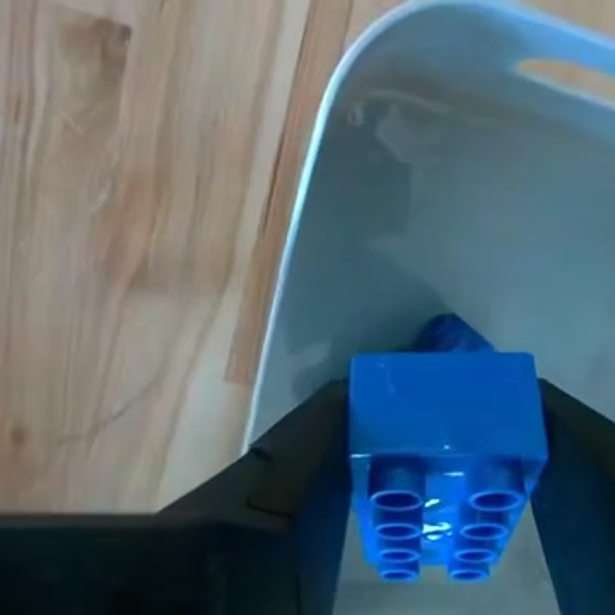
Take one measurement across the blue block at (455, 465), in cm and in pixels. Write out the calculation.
True span ≈ 3.0 cm
Endpoints: (351, 471), (545, 460)
Span in the image = √((545 - 351)² + (471 - 460)²) = 194 px
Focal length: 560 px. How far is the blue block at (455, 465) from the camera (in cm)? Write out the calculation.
Distance = focal length · true span / span in the image = 560 · 3.0 / 194 = 8.7 cm
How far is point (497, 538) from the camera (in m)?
0.10
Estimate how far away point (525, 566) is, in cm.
23.3
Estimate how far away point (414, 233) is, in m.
0.18
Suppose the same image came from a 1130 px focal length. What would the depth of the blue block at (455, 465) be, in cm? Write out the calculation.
Distance = focal length · true span / span in the image = 1130 · 3.0 / 194 = 17.5 cm
